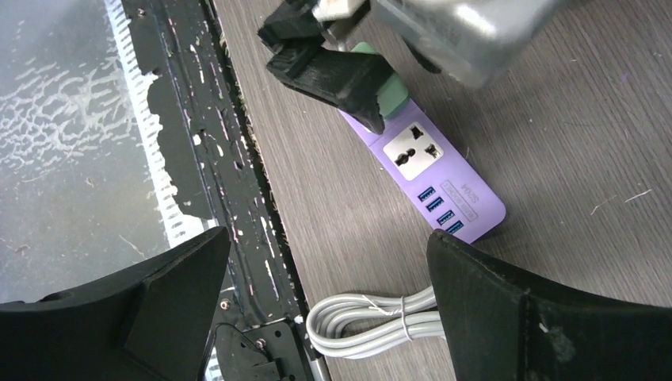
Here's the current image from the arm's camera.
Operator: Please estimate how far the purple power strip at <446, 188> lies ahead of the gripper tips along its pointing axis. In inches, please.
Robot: Around 3.1in forward.
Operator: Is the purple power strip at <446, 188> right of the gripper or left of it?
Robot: From what I can see, right.
